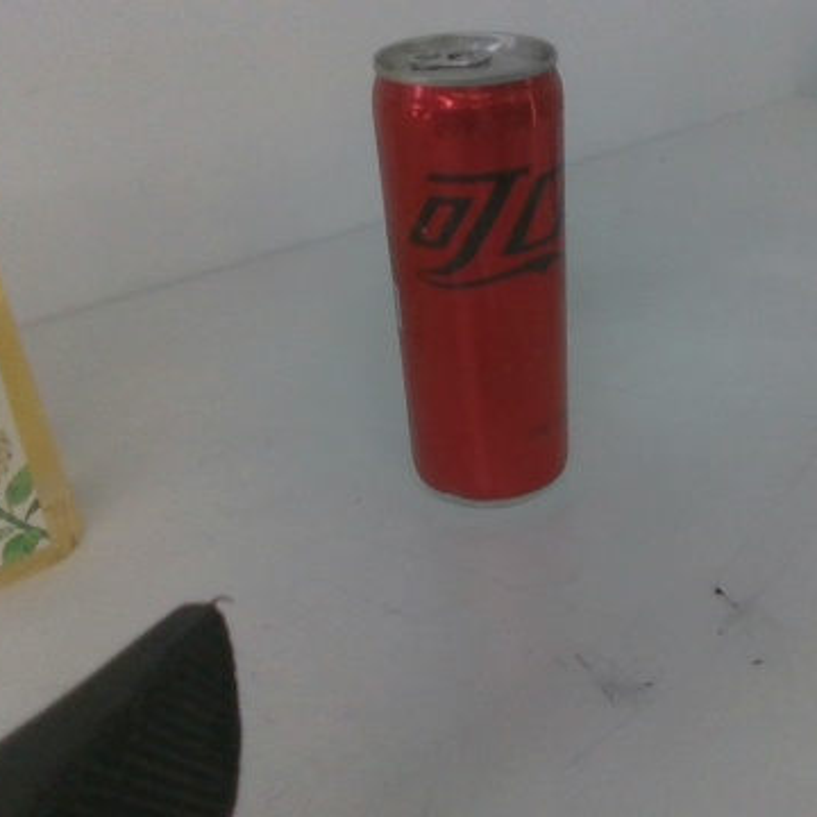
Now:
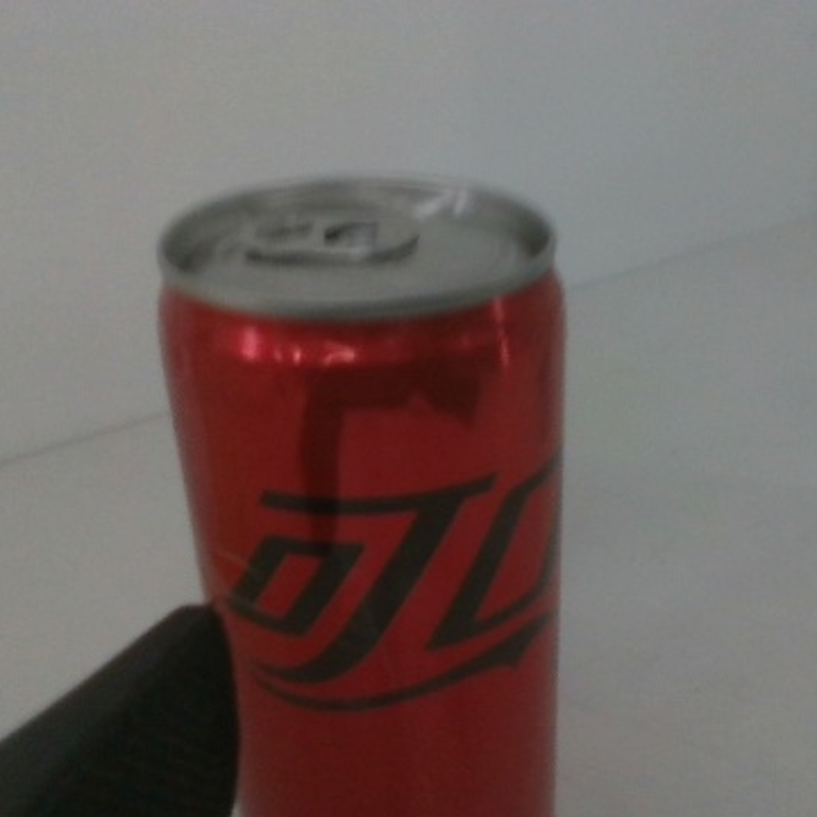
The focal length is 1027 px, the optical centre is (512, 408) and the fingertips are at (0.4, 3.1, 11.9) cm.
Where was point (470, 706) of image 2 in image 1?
[522, 293]
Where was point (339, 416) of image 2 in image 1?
[459, 133]
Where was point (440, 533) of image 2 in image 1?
[506, 194]
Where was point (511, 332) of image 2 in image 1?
[536, 104]
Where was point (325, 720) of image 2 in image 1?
[454, 295]
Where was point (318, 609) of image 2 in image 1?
[452, 233]
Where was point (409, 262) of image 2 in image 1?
[487, 67]
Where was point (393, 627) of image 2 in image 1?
[486, 242]
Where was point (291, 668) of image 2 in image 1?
[438, 267]
